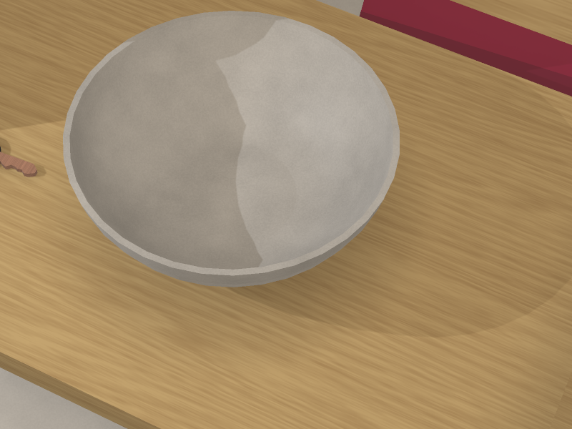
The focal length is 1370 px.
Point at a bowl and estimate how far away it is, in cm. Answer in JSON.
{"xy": [231, 147], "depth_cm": 66.0}
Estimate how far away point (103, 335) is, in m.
0.604
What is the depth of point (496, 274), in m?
0.626
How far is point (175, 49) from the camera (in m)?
0.653
